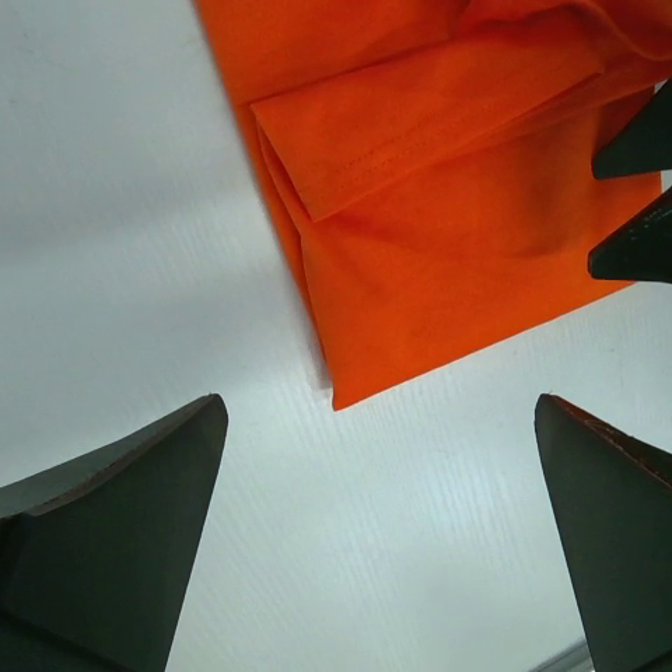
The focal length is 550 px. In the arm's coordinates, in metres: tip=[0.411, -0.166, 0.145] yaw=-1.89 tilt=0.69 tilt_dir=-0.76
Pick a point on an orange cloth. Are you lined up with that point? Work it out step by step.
Orange cloth: at (423, 133)
Spot straight below the gripper: (294, 314)
Error right in the picture ~ 0.050 m
Error up in the picture ~ 0.080 m
Picture right, in the arm's axes = (cos(yaw), sin(yaw)) = (cos(-1.89), sin(-1.89)) = (-0.314, -0.949)
Picture up, in the arm's axes = (-sin(yaw), cos(yaw)) = (0.949, -0.314)
Move = error right * picture right + error up * picture up = 0.050 * (-0.314, -0.949) + 0.080 * (0.949, -0.314) = (0.060, -0.073) m
Goal = tip + move = (0.411, -0.166) + (0.060, -0.073) = (0.471, -0.239) m
Length of the move = sqrt(0.060**2 + (-0.073)**2) = 0.094 m
Lined up (within 0.02 m)? 0.094 >= 0.02, so no
